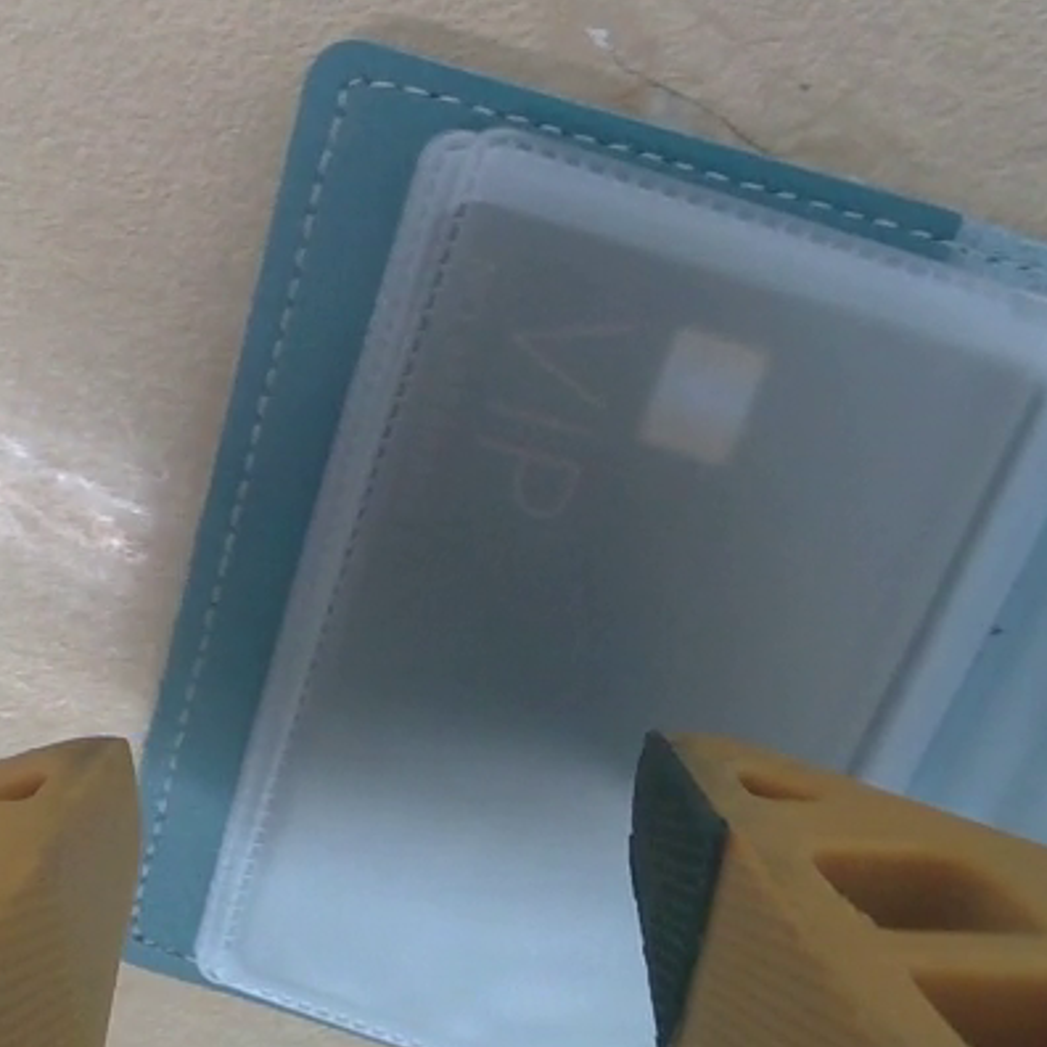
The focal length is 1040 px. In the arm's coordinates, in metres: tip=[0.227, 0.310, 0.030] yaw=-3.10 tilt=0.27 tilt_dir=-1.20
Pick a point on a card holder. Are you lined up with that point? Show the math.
Card holder: at (239, 575)
Spot straight below the gripper: (405, 714)
Offset right in the picture ≈ -0.017 m
Offset up in the picture ≈ 0.014 m
Picture right, in the arm's axes = (cos(yaw), sin(yaw)) = (cos(-3.10), sin(-3.10)) = (-0.999, -0.042)
Picture up, in the arm's axes = (-sin(yaw), cos(yaw)) = (0.042, -0.999)
Move = offset right · picture right + offset up · picture up = -0.017 · (-0.999, -0.042) + 0.014 · (0.042, -0.999) = (0.018, -0.013) m
New position = tip + move = (0.227, 0.310) + (0.018, -0.013) = (0.245, 0.297) m
Distance to move = √(0.018² + (-0.013)²) = 0.022 m
Lined up (within 0.02 m)? 0.022 ≥ 0.02, so no
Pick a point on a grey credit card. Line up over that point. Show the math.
Grey credit card: at (683, 548)
Spot straight below the gripper: (405, 714)
Offset right in the picture ≈ 0.027 m
Offset up in the picture ≈ 0.019 m
Picture right, in the arm's axes = (cos(yaw), sin(yaw)) = (cos(-3.10), sin(-3.10)) = (-0.999, -0.042)
Picture up, in the arm's axes = (-sin(yaw), cos(yaw)) = (0.042, -0.999)
Move = offset right · picture right + offset up · picture up = 0.027 · (-0.999, -0.042) + 0.019 · (0.042, -0.999) = (-0.026, -0.020) m
New position = tip + move = (0.227, 0.310) + (-0.026, -0.020) = (0.201, 0.290) m
Distance to move = √((-0.026)² + (-0.020)²) = 0.033 m
Lined up before the move (within 0.02 m)? 0.033 ≥ 0.02, so no
